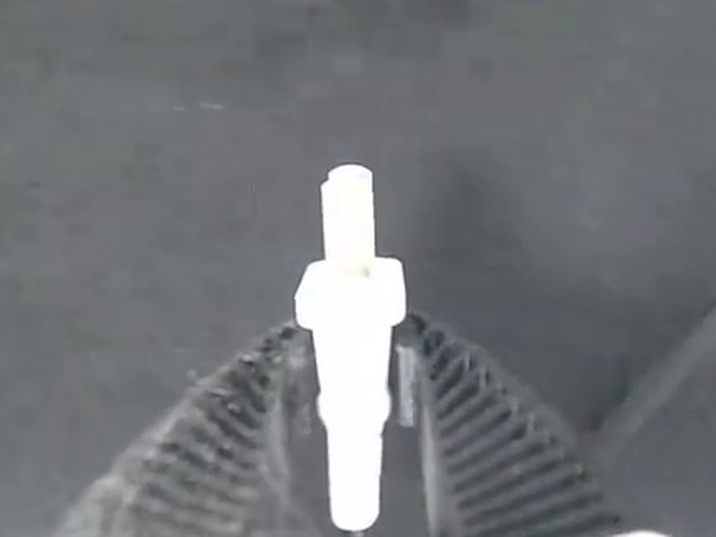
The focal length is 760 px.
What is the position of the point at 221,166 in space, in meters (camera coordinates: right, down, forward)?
(-0.025, -0.019, 0.142)

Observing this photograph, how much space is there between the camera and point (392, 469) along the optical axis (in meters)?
0.154

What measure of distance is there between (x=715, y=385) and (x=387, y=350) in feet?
0.249

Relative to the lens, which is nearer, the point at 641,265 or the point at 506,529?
the point at 506,529

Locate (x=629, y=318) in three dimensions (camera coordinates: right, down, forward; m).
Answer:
(0.055, 0.010, 0.151)

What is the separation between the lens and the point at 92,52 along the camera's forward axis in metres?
0.138

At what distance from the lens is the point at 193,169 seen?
14.2cm

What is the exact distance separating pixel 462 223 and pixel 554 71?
0.111 feet

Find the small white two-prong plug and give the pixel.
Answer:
(348, 288)

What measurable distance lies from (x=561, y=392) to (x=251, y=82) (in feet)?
0.282

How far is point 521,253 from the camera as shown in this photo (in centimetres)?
14.8

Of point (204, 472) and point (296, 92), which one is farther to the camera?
point (296, 92)

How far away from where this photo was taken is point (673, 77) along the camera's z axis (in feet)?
0.468

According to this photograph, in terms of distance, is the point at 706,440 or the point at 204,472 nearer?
the point at 204,472

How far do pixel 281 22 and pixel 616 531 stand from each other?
0.101 meters

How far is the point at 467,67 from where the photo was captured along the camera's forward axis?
141 millimetres

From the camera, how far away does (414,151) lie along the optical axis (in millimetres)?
143

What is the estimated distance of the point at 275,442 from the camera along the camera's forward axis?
9.9cm
